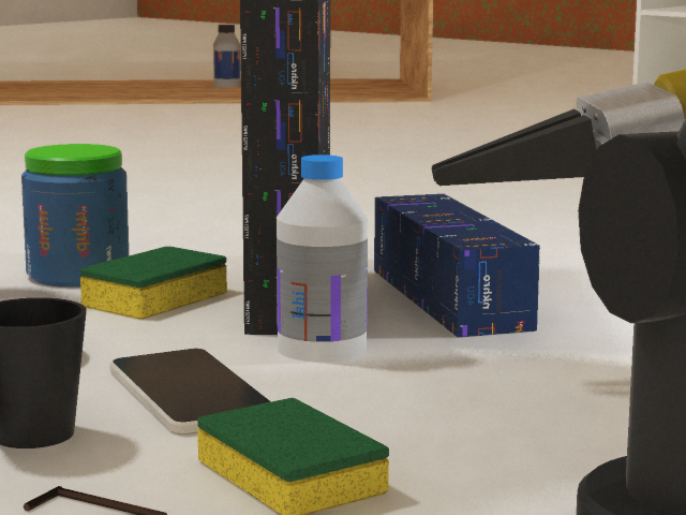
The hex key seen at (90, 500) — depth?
Approximately 77.0 centimeters.
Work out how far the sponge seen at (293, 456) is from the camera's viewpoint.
Approximately 76.5 centimeters.
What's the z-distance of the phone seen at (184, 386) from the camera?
Approximately 93.8 centimeters.
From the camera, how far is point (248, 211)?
Approximately 106.2 centimeters.
